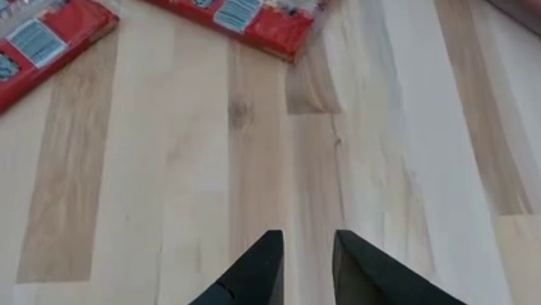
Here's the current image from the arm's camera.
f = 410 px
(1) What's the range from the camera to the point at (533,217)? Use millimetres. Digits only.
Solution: 270
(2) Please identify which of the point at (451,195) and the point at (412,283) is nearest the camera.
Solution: point at (412,283)
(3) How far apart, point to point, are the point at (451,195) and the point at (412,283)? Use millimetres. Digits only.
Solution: 223
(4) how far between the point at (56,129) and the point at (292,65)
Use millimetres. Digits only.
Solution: 178
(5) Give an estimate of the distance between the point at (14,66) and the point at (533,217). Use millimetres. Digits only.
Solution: 378
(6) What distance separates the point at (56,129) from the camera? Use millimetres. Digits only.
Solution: 297
